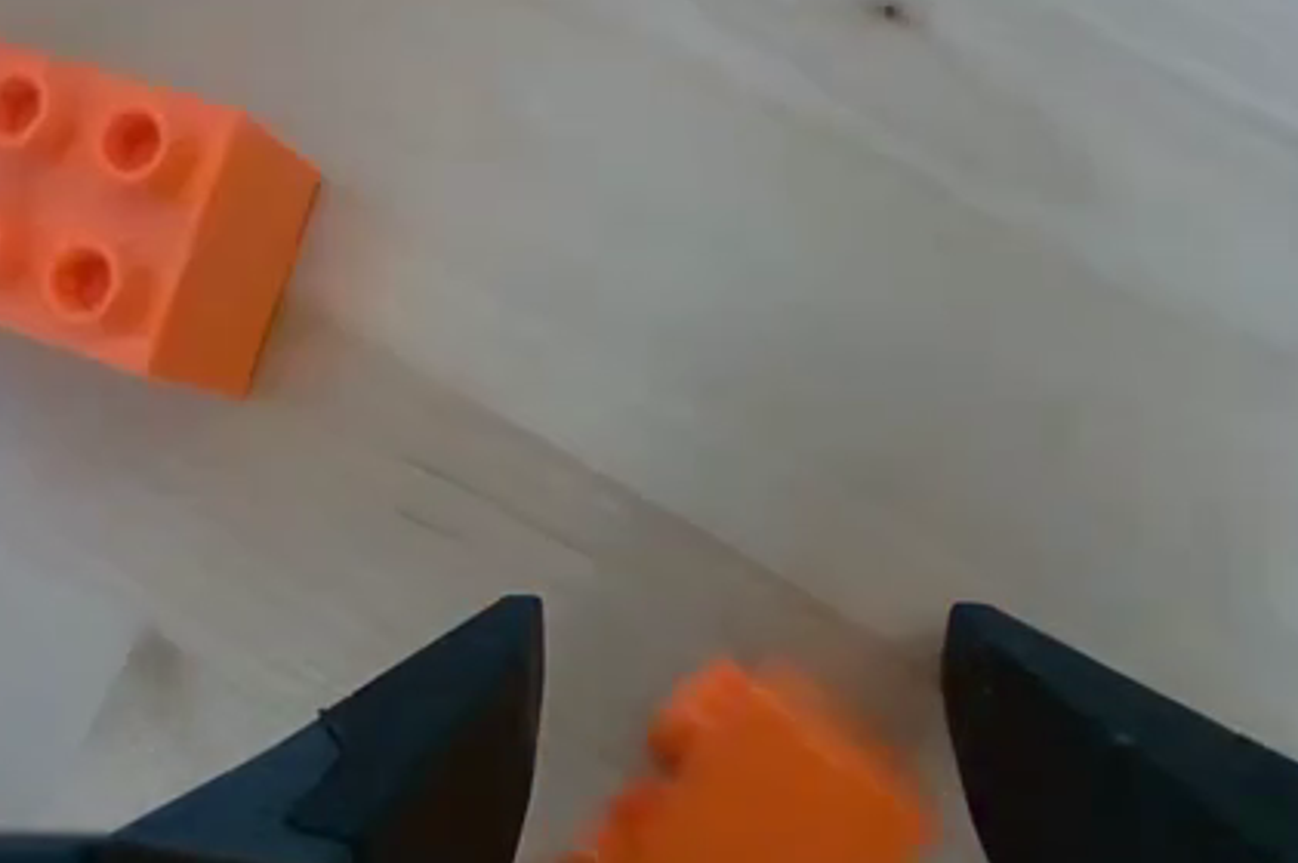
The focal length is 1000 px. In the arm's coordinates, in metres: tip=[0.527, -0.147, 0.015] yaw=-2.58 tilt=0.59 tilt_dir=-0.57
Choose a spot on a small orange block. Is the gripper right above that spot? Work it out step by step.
Small orange block: at (722, 852)
Going straight down, the gripper lands at: (762, 648)
Gap right in the image ≈ -0.003 m
Gap up in the image ≈ -0.021 m
Image right, in the arm's axes = (cos(yaw), sin(yaw)) = (cos(-2.58), sin(-2.58)) = (-0.846, -0.533)
Image up, in the arm's axes = (-sin(yaw), cos(yaw)) = (0.533, -0.846)
Move = gap right × image right + gap up × image up = -0.003 × (-0.846, -0.533) + (-0.021) × (0.533, -0.846) = (-0.009, 0.019) m
Goal = tip + move = (0.527, -0.147) + (-0.009, 0.019) = (0.518, -0.128) m
Length of the move = √((-0.009)² + 0.019²) = 0.021 m
Lined up (within 0.02 m)? 0.021 ≥ 0.02, so no
